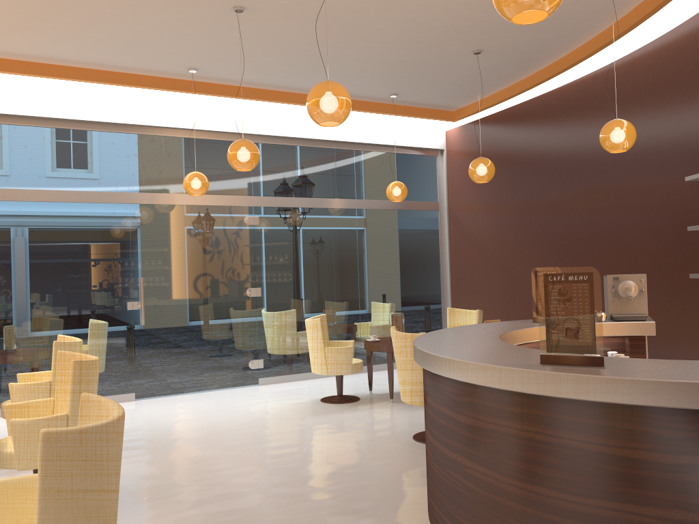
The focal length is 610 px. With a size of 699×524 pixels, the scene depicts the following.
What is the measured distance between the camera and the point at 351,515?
3797mm

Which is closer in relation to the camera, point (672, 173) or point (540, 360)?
point (540, 360)

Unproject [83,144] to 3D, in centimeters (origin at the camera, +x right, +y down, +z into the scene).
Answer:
(-328, -144, 747)

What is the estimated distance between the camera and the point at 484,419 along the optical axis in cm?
275

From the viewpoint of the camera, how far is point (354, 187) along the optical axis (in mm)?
9228

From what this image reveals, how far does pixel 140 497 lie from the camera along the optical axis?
425 centimetres

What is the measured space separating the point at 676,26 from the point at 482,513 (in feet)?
18.0

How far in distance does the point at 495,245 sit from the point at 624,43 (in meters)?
3.34

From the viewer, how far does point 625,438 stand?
2.28 metres

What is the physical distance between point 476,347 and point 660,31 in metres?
4.76

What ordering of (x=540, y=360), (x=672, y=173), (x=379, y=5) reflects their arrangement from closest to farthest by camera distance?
(x=540, y=360), (x=379, y=5), (x=672, y=173)

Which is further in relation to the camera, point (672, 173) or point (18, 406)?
point (672, 173)

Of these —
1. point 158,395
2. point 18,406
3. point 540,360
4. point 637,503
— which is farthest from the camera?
point 158,395

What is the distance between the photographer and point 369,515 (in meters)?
3.79

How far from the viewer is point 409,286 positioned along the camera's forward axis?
963 cm

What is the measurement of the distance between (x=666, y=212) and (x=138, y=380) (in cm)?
639

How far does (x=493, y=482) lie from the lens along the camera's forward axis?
271 cm

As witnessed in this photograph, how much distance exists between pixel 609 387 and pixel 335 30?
16.2 ft

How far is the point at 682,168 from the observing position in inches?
230

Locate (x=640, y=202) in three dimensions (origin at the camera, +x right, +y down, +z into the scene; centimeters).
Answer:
(311, -64, 646)

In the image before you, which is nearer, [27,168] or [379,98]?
[27,168]

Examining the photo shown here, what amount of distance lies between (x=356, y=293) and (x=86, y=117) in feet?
14.4

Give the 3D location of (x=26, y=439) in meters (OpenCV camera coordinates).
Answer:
(-2.02, 1.11, 3.79)
